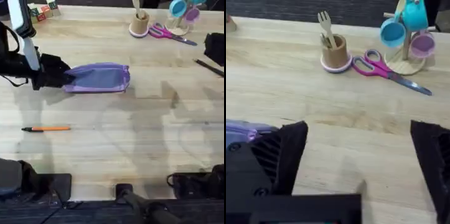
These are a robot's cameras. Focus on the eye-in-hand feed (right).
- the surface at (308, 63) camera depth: 23.4 inches.
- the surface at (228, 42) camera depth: 26.4 inches.
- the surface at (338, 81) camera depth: 21.7 inches.
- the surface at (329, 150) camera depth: 18.5 inches.
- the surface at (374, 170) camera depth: 17.1 inches.
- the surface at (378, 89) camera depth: 20.7 inches.
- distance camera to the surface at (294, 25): 26.6 inches.
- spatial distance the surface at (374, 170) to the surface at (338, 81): 9.1 inches.
